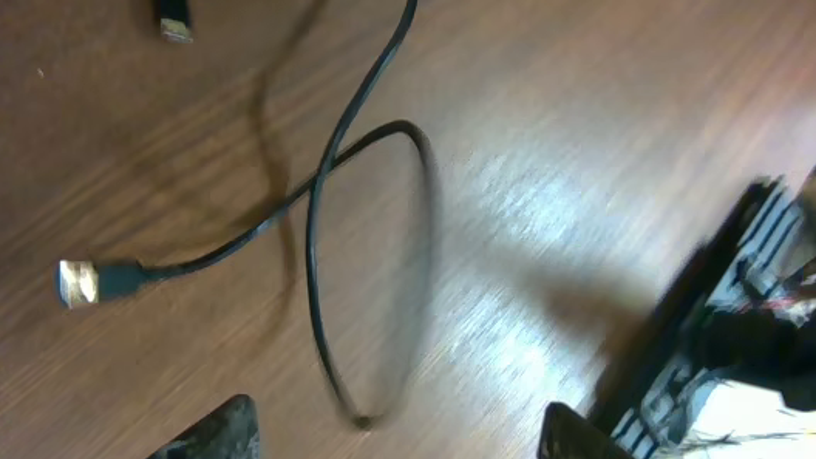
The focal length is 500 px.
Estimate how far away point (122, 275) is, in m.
0.243
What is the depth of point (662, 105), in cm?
45.8
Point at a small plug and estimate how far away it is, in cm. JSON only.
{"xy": [90, 283], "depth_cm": 23.7}
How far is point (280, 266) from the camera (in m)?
0.283
